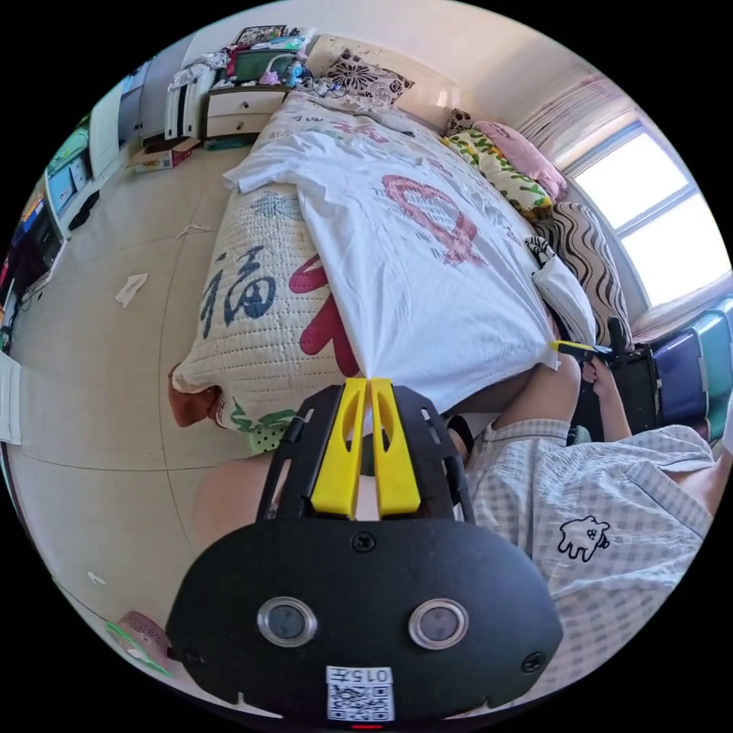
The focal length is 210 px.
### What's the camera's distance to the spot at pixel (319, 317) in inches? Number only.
7.1

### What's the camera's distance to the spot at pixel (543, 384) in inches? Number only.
18.4

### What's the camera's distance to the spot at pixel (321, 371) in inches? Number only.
7.2

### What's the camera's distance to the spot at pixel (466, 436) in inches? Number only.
20.0

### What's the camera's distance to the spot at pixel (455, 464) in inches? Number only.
2.8

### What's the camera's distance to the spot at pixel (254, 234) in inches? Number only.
7.3

